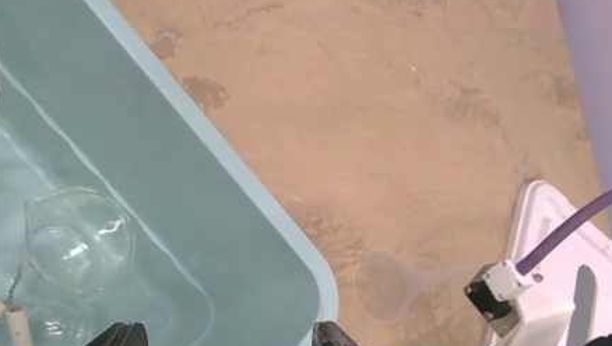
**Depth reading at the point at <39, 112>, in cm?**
34.3 cm

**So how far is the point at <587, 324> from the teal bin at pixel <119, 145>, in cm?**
53.6 cm

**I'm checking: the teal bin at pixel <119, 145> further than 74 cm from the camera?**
No

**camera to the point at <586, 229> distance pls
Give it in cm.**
68.3 cm

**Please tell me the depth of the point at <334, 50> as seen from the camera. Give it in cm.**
55.4 cm

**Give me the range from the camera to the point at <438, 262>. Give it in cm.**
55.6 cm

